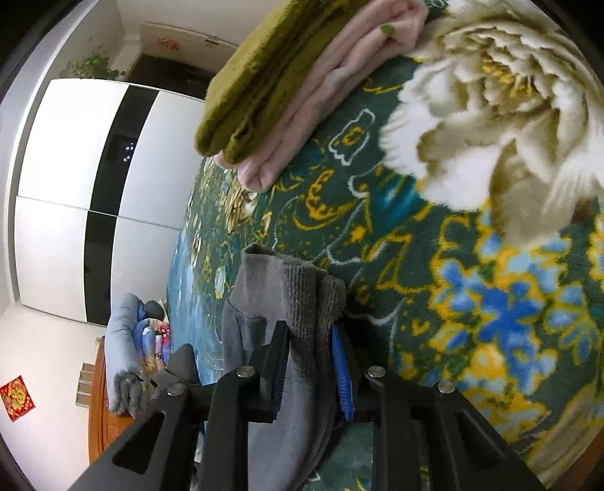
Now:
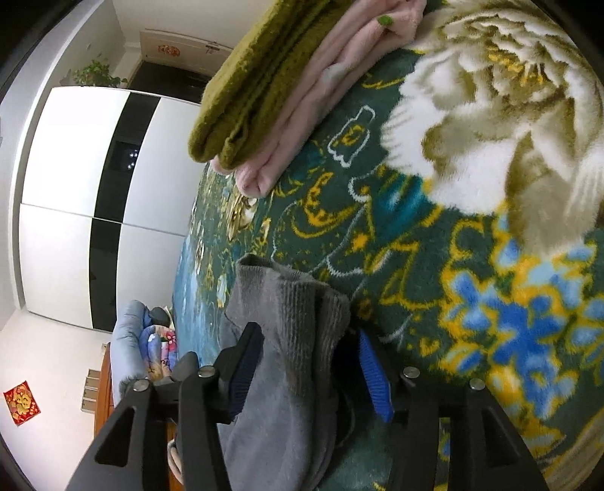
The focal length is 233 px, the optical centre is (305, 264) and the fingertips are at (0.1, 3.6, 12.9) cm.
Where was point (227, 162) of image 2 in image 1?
[232, 157]
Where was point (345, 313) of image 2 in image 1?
[341, 296]
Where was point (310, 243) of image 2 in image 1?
[311, 235]
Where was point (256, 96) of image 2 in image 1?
[262, 95]
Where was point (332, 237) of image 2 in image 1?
[332, 230]
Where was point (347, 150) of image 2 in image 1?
[347, 150]
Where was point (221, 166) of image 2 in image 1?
[225, 161]
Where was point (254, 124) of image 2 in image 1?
[259, 122]
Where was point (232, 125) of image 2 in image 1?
[238, 123]
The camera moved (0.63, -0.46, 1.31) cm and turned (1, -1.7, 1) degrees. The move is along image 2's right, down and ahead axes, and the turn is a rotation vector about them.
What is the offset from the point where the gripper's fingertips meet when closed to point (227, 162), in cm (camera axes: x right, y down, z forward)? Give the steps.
In image 1: (232, 157)
Lens distortion: large, but it mostly cancels out here
Without the rotation = (232, 157) rotated by (-1, 1.7, -1) degrees = (238, 164)
Parallax in x = 238 - 227 = 11 px
Pixels from centre = 238 - 305 = -67 px
Depth = (focal length * move right - pixels from centre * move ahead) / parallax = (233 * 0.63 - (-67) * 1.31) / 11 = (146.79 - (-87.77)) / 11 = 234.56 / 11 = 21.3 cm
Right of the camera ≈ -8.0 cm
Down from the camera ≈ -10.6 cm
Offset = (right, down, depth) - fingertips = (-8.0, -10.6, 21.3) - (0.1, 3.6, 12.9) = (-8.1, -14.2, 8.4) cm
Between the fingers? no
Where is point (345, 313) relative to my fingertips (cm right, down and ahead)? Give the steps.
In image 1: (341, 296)
Lens distortion: too large to triangulate
Estimated depth ≈ 12.0 cm
Right of the camera = (x - centre x) * depth / focal length = (345 - 305) * 12.0 / 233 = 2.1 cm
Down from the camera = (y - centre y) * depth / focal length = (313 - 264) * 12.0 / 233 = 2.5 cm
Offset = (right, down, depth) - fingertips = (2.1, 2.5, 12.0) - (0.1, 3.6, 12.9) = (2.0, -1.1, -0.9) cm
Between the fingers? maybe
